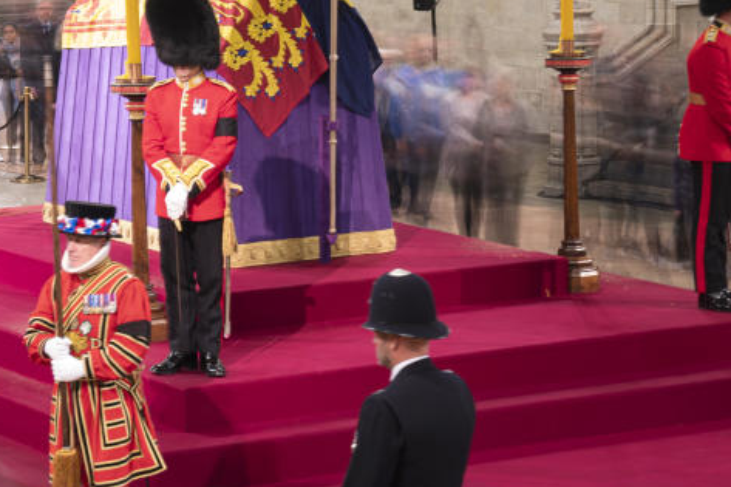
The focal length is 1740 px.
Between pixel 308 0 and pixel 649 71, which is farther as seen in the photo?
pixel 649 71

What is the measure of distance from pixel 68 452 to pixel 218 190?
4.48 ft

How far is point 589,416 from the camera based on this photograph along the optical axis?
280 inches

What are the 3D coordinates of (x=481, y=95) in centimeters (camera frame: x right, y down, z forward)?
(72, -92, 1086)

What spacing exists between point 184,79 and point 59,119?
7.80ft

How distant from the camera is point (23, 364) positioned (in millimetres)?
7196

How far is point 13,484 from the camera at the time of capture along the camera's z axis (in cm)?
648

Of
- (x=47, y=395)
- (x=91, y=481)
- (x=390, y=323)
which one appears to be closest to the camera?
(x=390, y=323)

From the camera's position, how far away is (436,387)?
4.26 metres

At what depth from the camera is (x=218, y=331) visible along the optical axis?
669 centimetres

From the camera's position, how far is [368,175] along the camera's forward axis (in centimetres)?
813

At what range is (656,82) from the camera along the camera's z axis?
13.2 meters

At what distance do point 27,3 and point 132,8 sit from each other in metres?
15.0

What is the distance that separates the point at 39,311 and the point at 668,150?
7.38 m

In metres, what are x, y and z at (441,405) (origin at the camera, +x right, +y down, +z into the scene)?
(0.18, 0.39, 4.24)

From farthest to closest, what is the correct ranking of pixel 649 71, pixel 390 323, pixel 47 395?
pixel 649 71 > pixel 47 395 > pixel 390 323

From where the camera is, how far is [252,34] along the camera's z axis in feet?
25.2

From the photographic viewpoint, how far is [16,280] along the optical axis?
813 cm

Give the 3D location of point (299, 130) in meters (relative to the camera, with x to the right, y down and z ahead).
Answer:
(-0.30, -0.51, 7.86)

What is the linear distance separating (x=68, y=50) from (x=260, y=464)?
285 centimetres

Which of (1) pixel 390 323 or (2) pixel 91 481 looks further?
(2) pixel 91 481

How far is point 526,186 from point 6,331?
685cm
